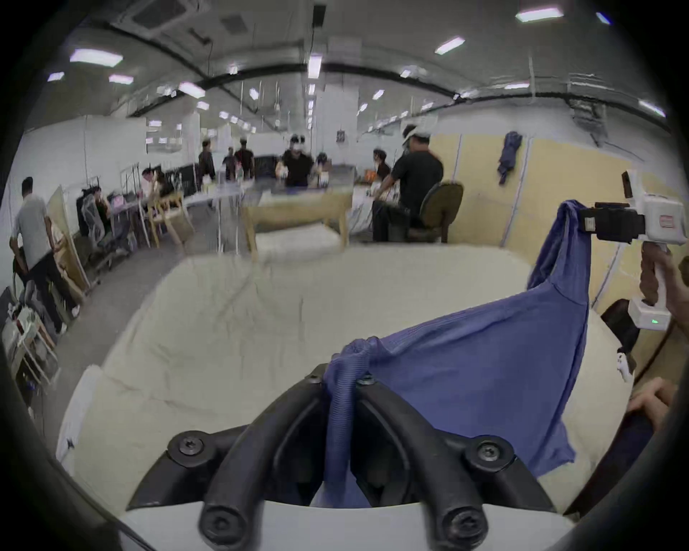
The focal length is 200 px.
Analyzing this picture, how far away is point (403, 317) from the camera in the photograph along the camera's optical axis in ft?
1.791

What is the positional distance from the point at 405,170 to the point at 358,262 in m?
0.985

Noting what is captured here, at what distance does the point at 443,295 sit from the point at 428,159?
115.1 centimetres

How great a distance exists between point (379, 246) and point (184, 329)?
0.843 m

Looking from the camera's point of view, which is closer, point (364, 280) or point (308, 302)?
point (308, 302)

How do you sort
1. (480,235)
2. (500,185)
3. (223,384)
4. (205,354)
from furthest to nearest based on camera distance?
(480,235), (500,185), (205,354), (223,384)

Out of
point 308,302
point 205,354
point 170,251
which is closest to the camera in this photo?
point 205,354

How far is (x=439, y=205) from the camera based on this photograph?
130.5 centimetres

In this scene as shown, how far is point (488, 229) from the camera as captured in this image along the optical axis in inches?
64.74

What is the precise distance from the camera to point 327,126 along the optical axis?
4917mm

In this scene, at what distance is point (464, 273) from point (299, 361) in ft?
2.384

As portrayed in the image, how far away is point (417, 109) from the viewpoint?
19.792 ft

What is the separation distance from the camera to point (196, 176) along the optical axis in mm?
4372

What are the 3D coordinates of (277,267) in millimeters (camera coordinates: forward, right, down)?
(756, -257, -34)

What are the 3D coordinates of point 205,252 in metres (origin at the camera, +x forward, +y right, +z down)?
(2.001, -1.618, -0.274)

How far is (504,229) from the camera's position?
1443 mm

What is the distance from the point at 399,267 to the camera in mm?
785

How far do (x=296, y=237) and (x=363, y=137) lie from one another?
610.5 centimetres

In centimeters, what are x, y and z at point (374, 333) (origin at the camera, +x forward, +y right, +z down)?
(49.8, 7.4, 14.3)

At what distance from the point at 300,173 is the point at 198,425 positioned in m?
2.953

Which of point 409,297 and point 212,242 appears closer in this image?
point 409,297

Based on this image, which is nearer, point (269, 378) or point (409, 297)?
point (269, 378)

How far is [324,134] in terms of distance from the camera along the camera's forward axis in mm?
5033
